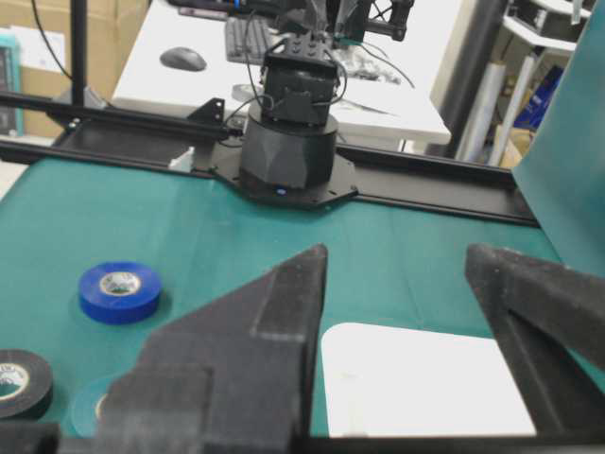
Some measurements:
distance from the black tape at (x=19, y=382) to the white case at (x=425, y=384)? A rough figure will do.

34 centimetres.

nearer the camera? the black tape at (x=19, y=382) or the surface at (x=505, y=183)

The black tape at (x=19, y=382).

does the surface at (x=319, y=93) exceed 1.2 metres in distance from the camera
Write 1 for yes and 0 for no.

0

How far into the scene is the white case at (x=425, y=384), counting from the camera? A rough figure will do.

55 centimetres.

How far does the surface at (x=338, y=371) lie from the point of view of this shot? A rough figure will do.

51 centimetres.

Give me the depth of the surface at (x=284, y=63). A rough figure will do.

78 centimetres.

